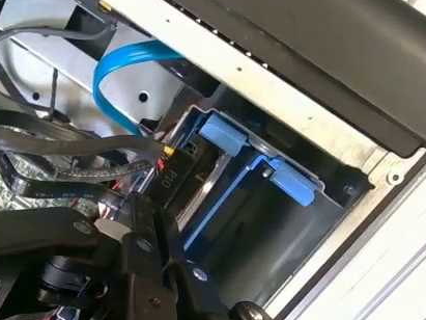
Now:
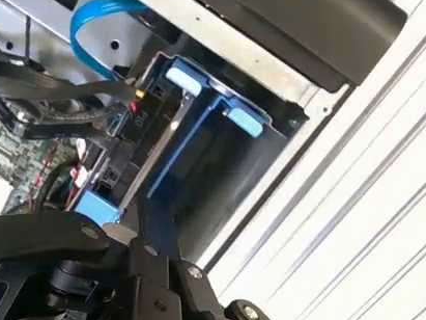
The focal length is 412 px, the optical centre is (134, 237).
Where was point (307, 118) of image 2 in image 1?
[372, 187]
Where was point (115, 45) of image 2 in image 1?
[144, 97]
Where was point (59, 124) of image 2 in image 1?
[70, 181]
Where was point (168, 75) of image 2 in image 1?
[202, 131]
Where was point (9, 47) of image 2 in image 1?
[36, 97]
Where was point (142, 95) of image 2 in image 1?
[171, 152]
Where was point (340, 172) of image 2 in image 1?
[391, 239]
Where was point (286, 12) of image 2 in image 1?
[348, 63]
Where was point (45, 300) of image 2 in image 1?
on the gripper
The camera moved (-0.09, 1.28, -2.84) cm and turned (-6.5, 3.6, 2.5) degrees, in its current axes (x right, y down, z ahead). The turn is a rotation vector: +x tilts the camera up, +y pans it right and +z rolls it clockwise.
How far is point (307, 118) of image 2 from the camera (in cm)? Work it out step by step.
Same point in image 1: (372, 187)
Lens distortion: small
Without the rotation = (372, 187) rotated by (6.5, -3.6, -2.5) degrees = (340, 131)
Shift in x = 340 - 307 = 33 px
Pixels from centre = 340 - 134 = 206 px
Depth = (focal length · move right - pixels from centre · move ahead) / shift = (412 · (-0.09) - 206 · (-2.84)) / 33 = (-37.08 - (-585.04)) / 33 = 547.96 / 33 = 16.6 cm
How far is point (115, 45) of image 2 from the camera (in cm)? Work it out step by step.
Same point in image 1: (144, 97)
Lens distortion: small
Without the rotation = (144, 97) rotated by (6.5, -3.6, -2.5) degrees = (110, 43)
Shift in x = 110 - 115 = -5 px, too small to triangulate
Estimated depth ≈ 23.0 cm
